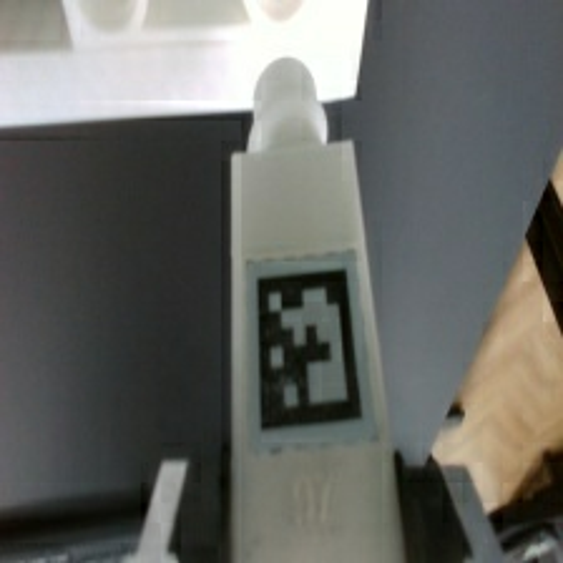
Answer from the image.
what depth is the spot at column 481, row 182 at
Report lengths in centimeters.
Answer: 26.6 centimeters
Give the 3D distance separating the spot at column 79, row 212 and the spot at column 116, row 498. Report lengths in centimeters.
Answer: 23.5 centimeters
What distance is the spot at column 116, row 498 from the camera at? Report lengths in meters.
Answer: 0.411 meters
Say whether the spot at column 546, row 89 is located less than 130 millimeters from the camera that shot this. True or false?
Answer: false
